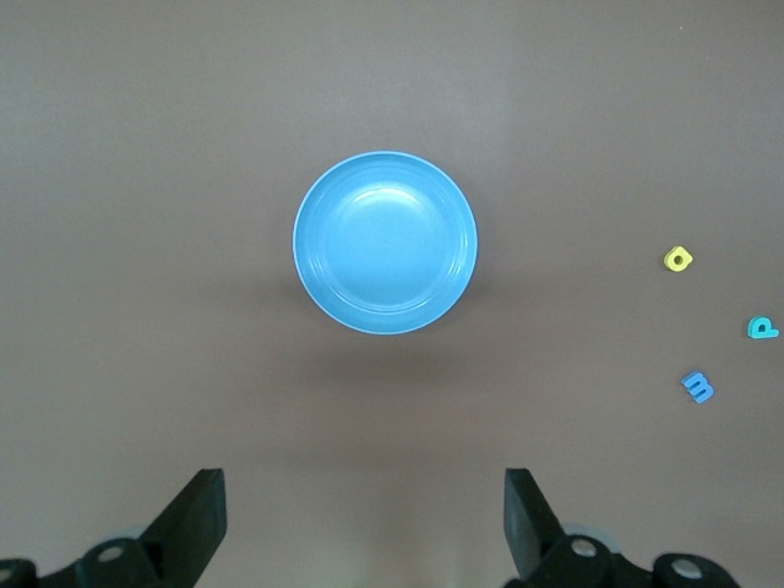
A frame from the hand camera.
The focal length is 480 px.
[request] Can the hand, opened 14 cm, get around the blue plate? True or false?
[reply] False
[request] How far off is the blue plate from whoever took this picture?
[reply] 52.7 cm
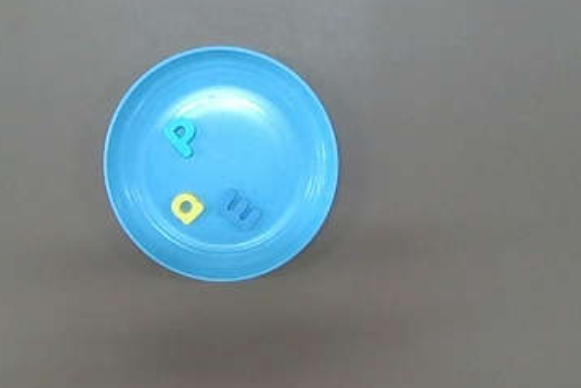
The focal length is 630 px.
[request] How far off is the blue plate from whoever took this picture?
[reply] 53.7 cm
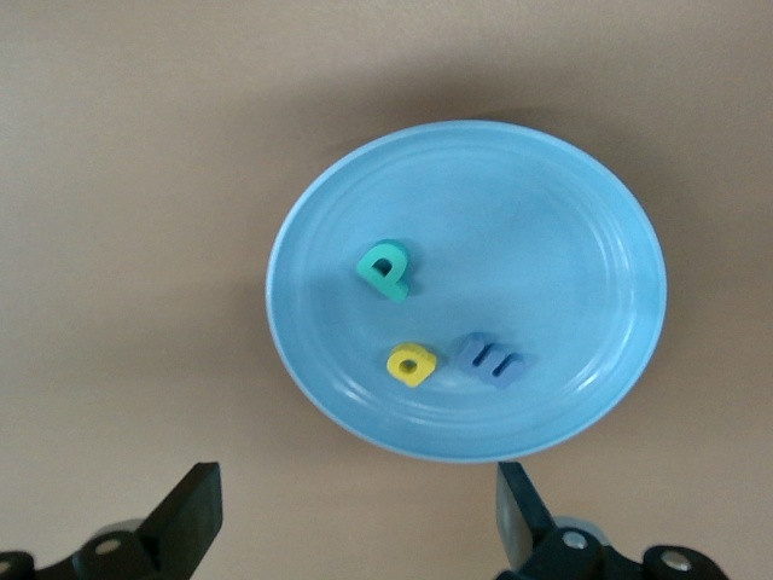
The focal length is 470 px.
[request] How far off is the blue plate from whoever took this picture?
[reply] 21.6 cm
